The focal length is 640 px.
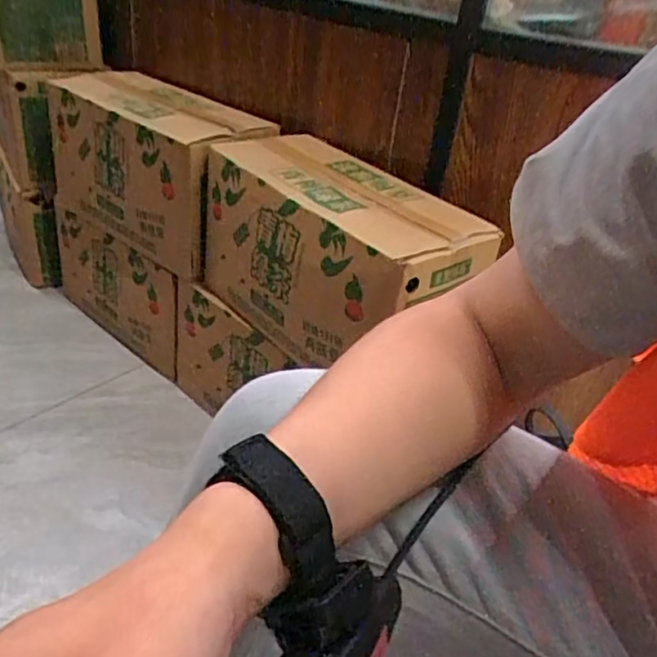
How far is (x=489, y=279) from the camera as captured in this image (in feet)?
1.248

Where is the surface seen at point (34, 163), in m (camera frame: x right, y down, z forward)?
(-0.570, -0.321, 1.240)

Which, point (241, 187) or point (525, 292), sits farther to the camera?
point (241, 187)

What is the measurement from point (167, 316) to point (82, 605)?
91.3 cm

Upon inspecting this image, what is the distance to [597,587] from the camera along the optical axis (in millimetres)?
370

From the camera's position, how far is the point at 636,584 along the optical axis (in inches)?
14.87

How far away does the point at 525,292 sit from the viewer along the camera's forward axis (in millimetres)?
374

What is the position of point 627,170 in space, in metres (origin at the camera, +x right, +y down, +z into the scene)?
(0.127, -0.067, 0.271)

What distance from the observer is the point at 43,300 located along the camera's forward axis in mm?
1326

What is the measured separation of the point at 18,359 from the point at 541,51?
984 mm

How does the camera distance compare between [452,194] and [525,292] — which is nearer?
[525,292]

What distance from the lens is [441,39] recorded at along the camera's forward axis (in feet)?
2.583

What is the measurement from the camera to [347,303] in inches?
28.72

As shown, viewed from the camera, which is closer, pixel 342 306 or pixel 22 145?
pixel 342 306

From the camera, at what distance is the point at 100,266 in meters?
1.172

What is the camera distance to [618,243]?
281 mm

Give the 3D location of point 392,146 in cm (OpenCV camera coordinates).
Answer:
(8.8, -24.8, 87.3)

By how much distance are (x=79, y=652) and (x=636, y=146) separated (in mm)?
275

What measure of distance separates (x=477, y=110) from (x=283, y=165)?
0.256m

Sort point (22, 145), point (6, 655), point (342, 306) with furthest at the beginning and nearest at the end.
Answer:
1. point (22, 145)
2. point (342, 306)
3. point (6, 655)

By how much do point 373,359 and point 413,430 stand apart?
42 millimetres

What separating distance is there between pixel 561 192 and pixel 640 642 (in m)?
0.255

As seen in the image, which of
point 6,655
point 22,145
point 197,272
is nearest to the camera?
point 6,655
